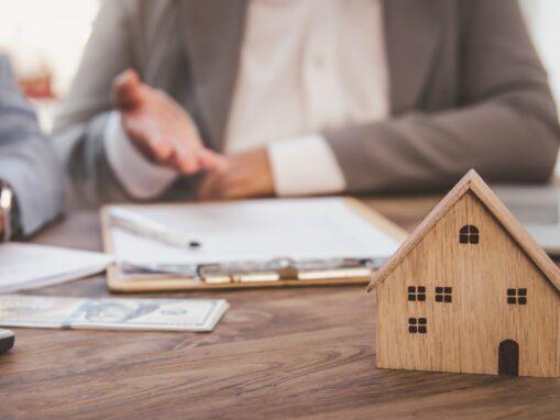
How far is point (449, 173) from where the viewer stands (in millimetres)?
1316

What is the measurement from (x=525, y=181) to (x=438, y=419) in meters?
1.09

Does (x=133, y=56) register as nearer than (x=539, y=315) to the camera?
No

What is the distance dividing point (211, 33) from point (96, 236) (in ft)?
2.28

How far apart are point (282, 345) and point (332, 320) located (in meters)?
0.07

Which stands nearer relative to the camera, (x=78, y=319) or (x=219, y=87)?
(x=78, y=319)

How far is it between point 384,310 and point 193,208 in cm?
63

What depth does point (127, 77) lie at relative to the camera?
3.63ft

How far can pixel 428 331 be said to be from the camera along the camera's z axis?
18.3 inches

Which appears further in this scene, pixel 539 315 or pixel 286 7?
pixel 286 7

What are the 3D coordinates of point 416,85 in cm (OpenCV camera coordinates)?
(28, -25, 153)

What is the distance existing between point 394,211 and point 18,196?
1.74 feet

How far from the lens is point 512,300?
17.9 inches

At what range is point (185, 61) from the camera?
153 cm

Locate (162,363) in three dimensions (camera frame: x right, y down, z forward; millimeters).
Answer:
(-78, 101, 481)

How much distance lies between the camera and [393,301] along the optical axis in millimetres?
460

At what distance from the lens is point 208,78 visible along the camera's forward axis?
1.48 meters

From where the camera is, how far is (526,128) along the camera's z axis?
1394 millimetres

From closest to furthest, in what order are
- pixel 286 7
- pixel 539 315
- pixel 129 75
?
1. pixel 539 315
2. pixel 129 75
3. pixel 286 7

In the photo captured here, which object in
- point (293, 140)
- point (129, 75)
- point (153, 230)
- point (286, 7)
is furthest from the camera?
point (286, 7)

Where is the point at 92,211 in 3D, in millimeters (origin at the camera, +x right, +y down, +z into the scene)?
(-297, 3, 1148)

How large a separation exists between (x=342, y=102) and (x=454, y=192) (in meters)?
1.13

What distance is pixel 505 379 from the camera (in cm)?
46
